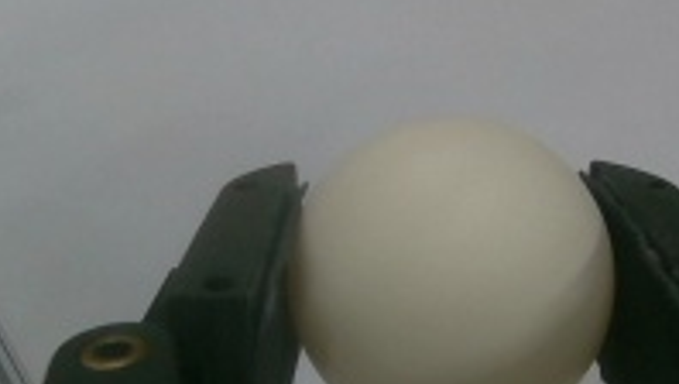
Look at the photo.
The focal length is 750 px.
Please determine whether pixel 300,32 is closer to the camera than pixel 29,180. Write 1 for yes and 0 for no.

0

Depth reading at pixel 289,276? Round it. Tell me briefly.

Somewhere near 4 inches.

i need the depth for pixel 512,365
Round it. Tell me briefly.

It's roughly 3 inches from the lens.

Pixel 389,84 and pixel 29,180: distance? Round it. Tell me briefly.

The distance is about 5 inches.

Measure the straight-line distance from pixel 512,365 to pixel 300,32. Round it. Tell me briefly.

My estimate is 9 inches.

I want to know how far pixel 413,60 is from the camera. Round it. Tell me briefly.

The depth is 11 inches.

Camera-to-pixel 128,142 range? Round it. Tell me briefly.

Roughly 10 inches.

